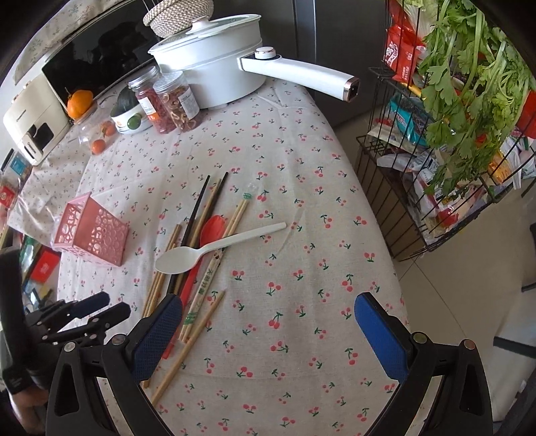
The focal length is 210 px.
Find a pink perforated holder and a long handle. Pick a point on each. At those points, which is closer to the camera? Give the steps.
Pink perforated holder: at (92, 220), depth ≈ 19.7 cm
Long handle: at (248, 235), depth ≈ 23.7 cm
Compare the depths: 19.7 < 23.7
Answer: pink perforated holder
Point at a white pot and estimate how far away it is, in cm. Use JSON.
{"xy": [227, 71], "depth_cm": 28.2}
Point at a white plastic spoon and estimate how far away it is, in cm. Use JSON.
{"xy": [179, 259], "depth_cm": 22.4}
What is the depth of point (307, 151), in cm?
28.8
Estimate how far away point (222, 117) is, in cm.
34.9
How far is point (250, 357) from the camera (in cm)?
18.8
